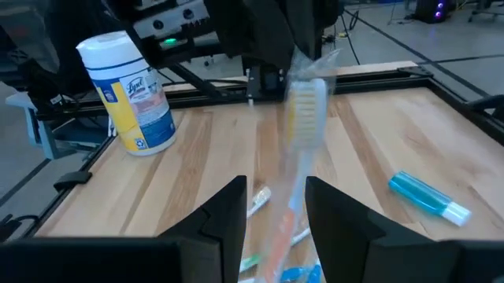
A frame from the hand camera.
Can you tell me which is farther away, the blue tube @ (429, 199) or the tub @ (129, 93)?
tub
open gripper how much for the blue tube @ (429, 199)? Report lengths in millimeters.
31
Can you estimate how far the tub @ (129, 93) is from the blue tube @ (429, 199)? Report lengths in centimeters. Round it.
47
